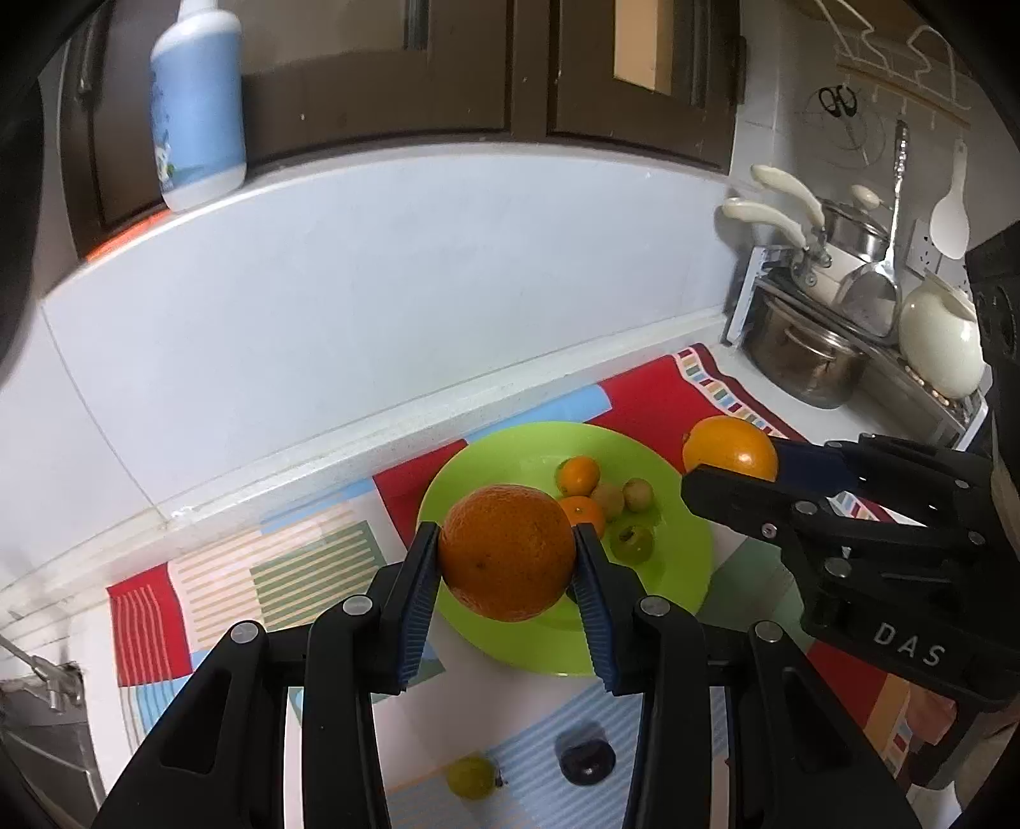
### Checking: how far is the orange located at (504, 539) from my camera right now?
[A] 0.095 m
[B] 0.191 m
A

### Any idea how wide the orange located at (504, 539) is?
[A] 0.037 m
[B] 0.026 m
A

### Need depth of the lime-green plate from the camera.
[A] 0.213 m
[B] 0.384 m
A

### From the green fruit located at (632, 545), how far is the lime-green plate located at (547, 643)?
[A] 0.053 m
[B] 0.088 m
B

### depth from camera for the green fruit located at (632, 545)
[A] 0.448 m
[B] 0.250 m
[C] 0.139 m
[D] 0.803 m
B

